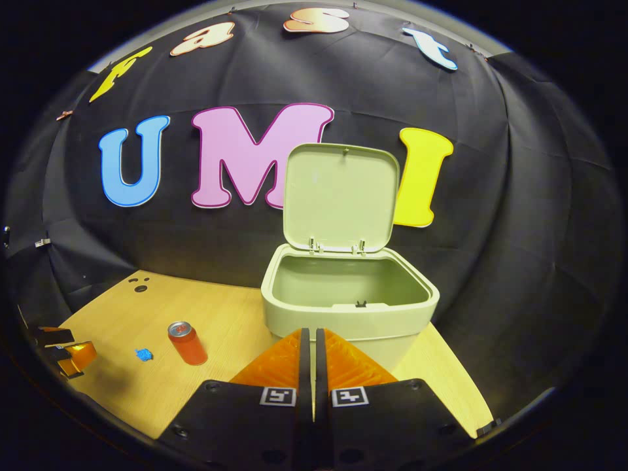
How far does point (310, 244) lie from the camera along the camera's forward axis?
0.352 m

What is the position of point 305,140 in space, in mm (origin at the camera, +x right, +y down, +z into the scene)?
(-20, -252, 445)

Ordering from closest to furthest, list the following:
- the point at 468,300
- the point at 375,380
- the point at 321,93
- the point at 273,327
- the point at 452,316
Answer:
the point at 375,380 → the point at 273,327 → the point at 321,93 → the point at 468,300 → the point at 452,316

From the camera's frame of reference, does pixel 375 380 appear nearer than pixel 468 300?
Yes

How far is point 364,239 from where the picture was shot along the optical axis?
1.176ft

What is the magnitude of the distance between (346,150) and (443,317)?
805 mm

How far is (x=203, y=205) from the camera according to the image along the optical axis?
1.657 ft

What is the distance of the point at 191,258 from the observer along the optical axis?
614mm

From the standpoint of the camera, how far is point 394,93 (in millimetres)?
387

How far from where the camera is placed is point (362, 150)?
302 millimetres

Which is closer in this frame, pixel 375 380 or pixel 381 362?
pixel 375 380

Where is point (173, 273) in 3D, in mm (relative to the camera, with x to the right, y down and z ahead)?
(-543, 160, 669)

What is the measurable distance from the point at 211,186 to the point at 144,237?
365mm

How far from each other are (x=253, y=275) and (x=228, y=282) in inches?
4.46

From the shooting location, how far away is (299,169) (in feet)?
1.021

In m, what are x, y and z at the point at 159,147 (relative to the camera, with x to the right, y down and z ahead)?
(-0.421, -0.281, 0.414)

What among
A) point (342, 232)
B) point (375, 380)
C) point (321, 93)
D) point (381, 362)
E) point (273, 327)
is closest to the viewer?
point (375, 380)

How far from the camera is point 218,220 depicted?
534mm

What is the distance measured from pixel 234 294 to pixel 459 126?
36.09 inches

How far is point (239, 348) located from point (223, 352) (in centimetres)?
4.1

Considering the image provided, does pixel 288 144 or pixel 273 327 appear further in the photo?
pixel 288 144

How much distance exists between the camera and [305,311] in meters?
0.171

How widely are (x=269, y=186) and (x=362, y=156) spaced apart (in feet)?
0.864
